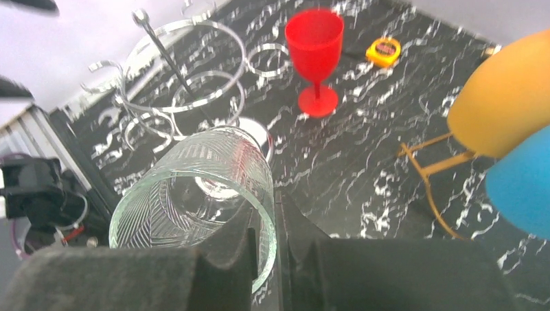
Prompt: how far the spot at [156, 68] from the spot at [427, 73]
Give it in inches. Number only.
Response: 22.4

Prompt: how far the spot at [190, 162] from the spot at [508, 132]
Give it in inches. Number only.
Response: 11.0

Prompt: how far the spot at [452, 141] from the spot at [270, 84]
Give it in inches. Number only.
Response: 13.6

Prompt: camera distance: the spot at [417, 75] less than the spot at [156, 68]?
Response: yes

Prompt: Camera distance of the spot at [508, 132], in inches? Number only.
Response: 10.3

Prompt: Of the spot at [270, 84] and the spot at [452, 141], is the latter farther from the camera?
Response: no

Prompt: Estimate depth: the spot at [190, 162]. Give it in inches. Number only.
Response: 4.9

